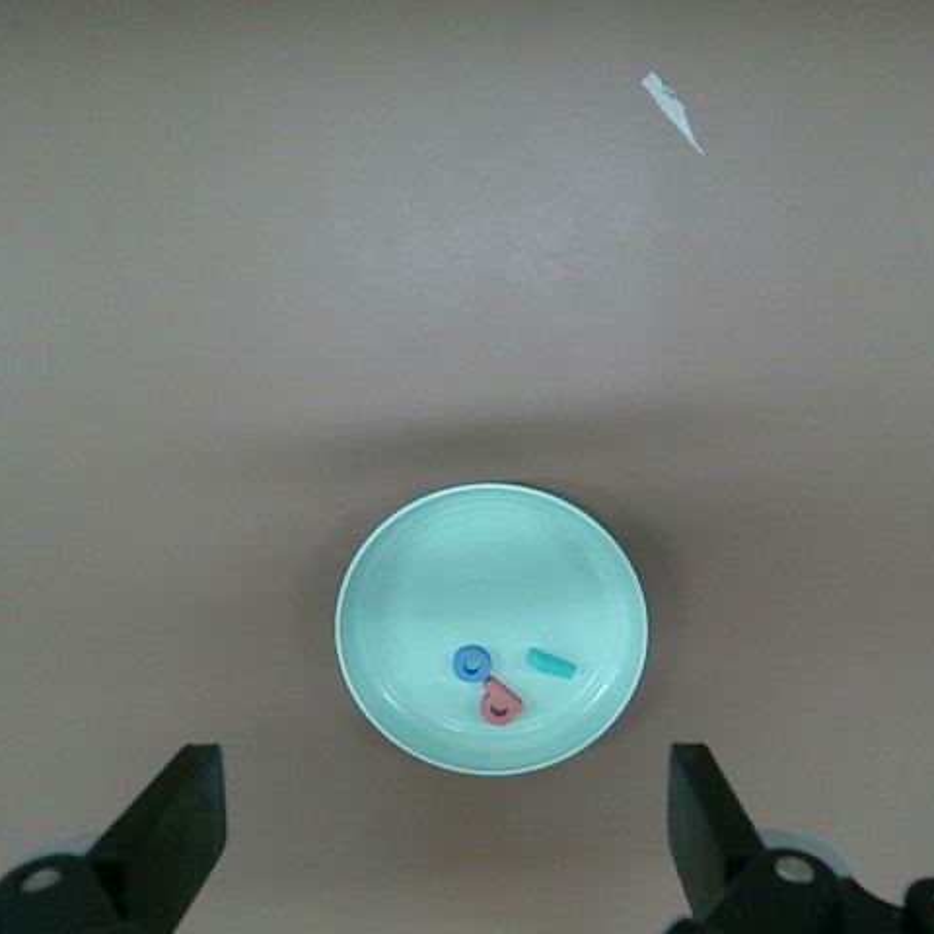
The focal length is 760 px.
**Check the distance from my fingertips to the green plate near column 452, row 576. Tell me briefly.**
Around 32.8 cm, I'd say.

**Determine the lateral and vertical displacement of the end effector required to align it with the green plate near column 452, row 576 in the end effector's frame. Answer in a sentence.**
Shift 1.9 cm left and 3.2 cm down.

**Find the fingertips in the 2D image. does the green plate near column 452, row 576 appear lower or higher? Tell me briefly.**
The green plate near column 452, row 576 is higher in the 2D image.

